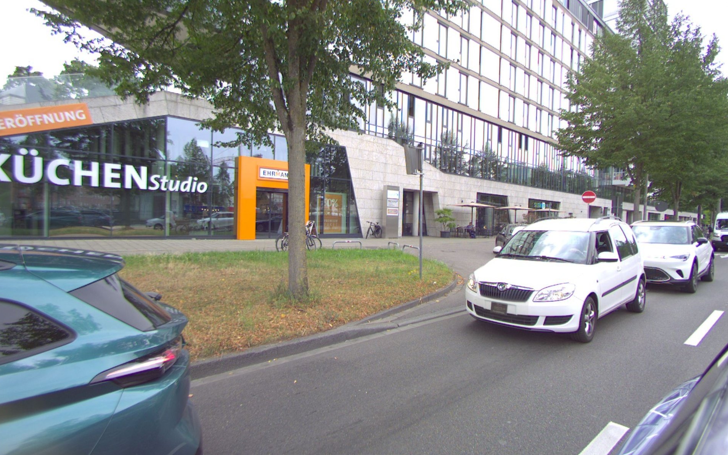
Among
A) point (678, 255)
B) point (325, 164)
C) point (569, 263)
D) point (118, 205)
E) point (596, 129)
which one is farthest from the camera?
point (325, 164)

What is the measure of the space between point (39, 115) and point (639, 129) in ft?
82.9

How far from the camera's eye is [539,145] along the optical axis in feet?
134

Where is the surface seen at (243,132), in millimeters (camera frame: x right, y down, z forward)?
(-2738, -2084, 8564)

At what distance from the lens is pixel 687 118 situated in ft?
55.9

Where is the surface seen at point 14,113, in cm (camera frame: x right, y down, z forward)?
(-1264, -396, 1346)

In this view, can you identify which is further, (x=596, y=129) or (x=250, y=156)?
(x=596, y=129)

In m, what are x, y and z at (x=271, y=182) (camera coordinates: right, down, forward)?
(-4.77, -2.26, 19.48)

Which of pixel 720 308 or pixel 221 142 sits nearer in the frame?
pixel 720 308

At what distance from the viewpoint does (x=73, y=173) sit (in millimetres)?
14594

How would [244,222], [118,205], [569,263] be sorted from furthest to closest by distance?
[244,222]
[118,205]
[569,263]

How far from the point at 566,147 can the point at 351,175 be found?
41.7 ft

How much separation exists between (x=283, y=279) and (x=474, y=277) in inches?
121

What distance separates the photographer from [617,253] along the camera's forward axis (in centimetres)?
532

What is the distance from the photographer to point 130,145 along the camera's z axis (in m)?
23.4

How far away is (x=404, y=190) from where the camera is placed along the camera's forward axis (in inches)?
1148

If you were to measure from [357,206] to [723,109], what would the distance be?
1786 centimetres

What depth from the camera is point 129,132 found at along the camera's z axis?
25.4 m

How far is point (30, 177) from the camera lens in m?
13.7

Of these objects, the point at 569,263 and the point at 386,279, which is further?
the point at 386,279

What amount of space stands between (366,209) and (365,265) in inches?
539

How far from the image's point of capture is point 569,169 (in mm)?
46723

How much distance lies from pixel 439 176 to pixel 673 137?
14.8 m
